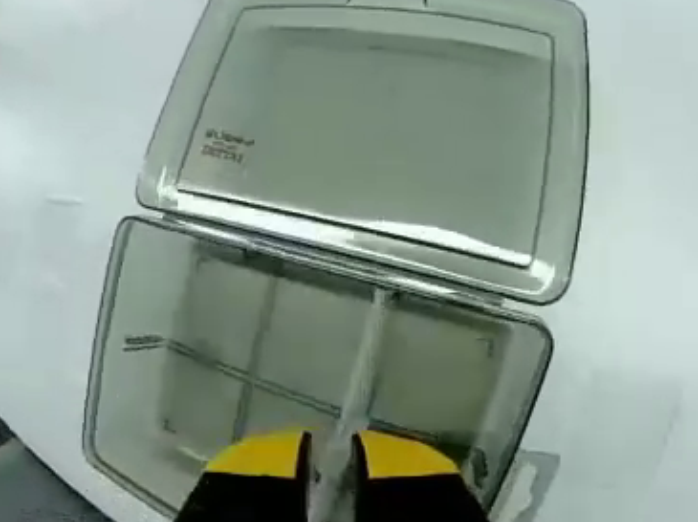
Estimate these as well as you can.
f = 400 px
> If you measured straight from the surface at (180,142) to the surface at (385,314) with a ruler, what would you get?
Around 11.3 centimetres
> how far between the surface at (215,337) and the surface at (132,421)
Around 6.2 centimetres
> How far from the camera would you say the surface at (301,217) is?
Around 14.6 centimetres
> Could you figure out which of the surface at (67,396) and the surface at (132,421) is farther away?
The surface at (67,396)
